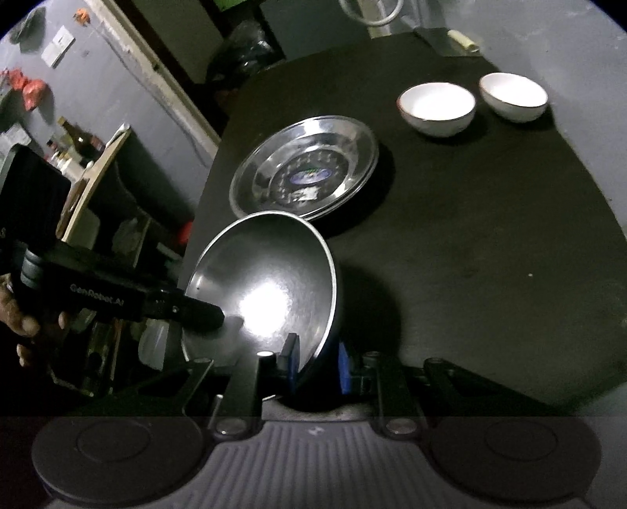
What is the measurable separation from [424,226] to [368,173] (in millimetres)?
68

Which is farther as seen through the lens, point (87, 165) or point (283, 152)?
point (87, 165)

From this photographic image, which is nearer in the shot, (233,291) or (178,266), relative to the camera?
(233,291)

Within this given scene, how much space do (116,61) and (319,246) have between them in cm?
108.9

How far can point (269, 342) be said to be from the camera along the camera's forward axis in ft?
0.586

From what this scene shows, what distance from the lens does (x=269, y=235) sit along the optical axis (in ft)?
0.626

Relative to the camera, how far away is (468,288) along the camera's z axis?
20.0cm

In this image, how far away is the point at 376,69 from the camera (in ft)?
1.311

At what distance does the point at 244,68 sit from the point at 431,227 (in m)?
1.819

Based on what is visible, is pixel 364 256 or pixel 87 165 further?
pixel 87 165

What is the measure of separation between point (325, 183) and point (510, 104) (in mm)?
230

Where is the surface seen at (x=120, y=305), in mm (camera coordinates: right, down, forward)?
(-107, 19, 131)

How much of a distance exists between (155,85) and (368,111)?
87.6 centimetres

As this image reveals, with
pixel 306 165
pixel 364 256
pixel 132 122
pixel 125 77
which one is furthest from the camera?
pixel 132 122

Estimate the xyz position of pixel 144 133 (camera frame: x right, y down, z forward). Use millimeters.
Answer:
(-690, -548, 912)

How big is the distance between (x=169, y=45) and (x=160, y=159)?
1179mm

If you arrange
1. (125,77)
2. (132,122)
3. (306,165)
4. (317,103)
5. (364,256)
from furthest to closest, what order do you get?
(132,122)
(125,77)
(317,103)
(306,165)
(364,256)

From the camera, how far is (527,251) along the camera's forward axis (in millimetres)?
192

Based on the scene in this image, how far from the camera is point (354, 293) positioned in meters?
0.234

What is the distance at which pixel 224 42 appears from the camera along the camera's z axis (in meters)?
1.422

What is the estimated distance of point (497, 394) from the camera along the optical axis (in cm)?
6.2

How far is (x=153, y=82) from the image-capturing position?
2.421 ft

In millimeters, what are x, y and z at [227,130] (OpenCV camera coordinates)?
(-163, -253, 462)
